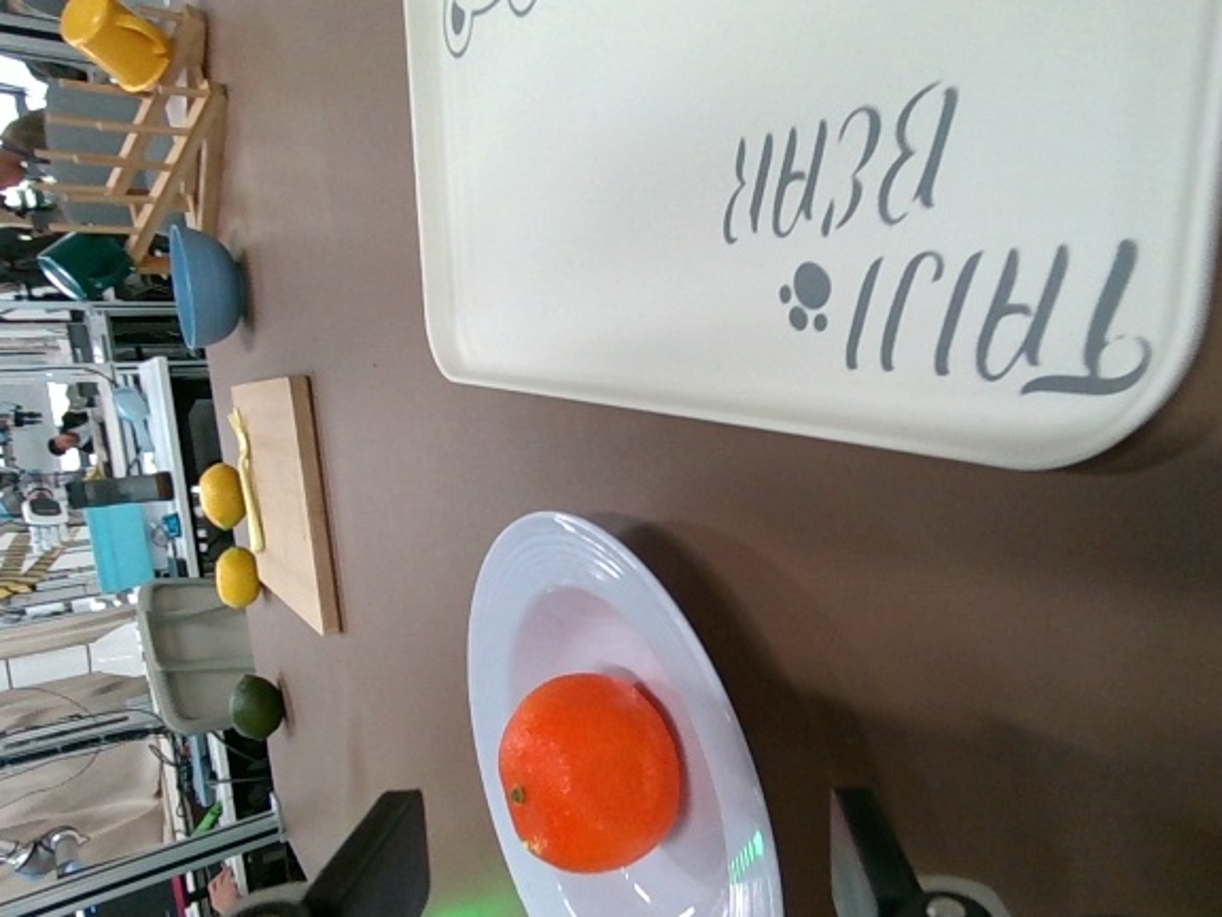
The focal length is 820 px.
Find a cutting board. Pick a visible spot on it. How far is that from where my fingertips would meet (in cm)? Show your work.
Where the fingertips would meet: pixel (630, 811), depth ≈ 16.4 cm
Cutting board: pixel (276, 408), depth ≈ 78.2 cm
Ahead = object depth − fingertip depth = 78.2 − 16.4 = 61.8 cm
Right of the fingertips ≈ -37.9 cm
Down from the fingertips ≈ -15.9 cm
Total distance = √(ahead² + right² + down²) = √(61.8² + (-37.9)² + (-15.9)²) = 74.2 cm
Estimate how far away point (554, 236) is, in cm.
34.0
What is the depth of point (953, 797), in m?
0.220
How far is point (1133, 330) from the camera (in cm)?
16.4
